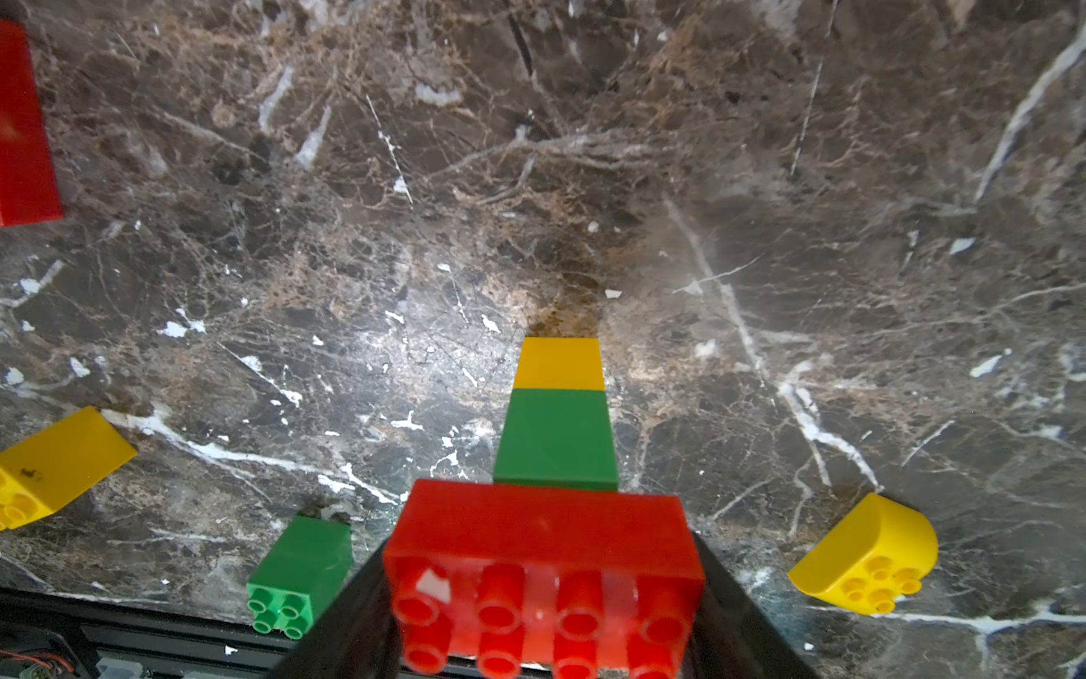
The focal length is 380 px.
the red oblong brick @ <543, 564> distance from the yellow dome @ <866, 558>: 191 millimetres
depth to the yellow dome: 177 millimetres
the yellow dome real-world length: 59 millimetres
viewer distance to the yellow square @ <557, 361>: 143 millimetres
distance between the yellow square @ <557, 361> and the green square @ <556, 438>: 40 millimetres
